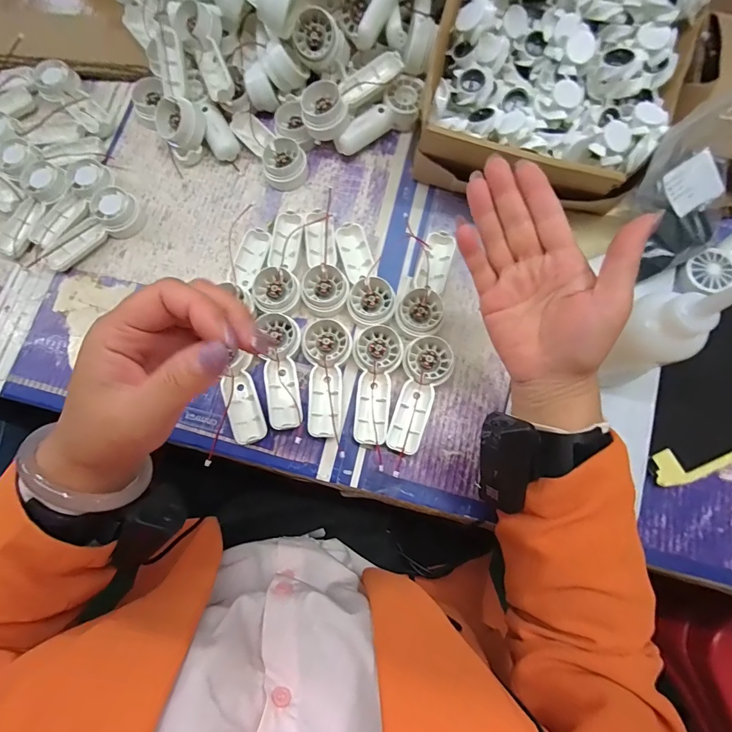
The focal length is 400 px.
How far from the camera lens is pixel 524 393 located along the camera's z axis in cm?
29.7

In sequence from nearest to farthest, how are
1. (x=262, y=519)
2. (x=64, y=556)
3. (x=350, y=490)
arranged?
1. (x=64, y=556)
2. (x=350, y=490)
3. (x=262, y=519)

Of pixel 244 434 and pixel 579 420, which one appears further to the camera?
pixel 244 434

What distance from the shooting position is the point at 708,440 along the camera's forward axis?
0.37 m

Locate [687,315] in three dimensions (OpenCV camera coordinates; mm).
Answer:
(218, -33, 281)

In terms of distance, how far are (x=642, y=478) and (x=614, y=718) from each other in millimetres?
187

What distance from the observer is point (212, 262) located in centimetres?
42.6

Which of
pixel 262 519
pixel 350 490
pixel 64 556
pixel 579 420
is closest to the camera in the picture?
pixel 64 556

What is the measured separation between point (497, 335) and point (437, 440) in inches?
4.73

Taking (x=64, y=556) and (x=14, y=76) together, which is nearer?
(x=64, y=556)

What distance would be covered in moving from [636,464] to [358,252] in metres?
0.33

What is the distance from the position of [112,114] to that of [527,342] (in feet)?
1.73

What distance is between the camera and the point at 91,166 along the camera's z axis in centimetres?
42.3

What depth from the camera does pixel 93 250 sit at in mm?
421

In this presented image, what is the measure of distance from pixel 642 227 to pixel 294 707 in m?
0.35

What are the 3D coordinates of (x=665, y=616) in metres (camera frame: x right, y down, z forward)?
(0.466, 0.393, 0.627)

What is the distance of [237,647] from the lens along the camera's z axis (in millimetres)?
246

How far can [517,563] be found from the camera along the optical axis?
315mm

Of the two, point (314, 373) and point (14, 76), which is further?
point (14, 76)

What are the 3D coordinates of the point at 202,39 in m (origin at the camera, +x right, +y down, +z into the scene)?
(-0.177, -0.349, 0.434)

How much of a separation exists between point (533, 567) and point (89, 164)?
0.57 metres

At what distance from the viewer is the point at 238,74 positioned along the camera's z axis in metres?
0.46

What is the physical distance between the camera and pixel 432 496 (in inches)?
14.13
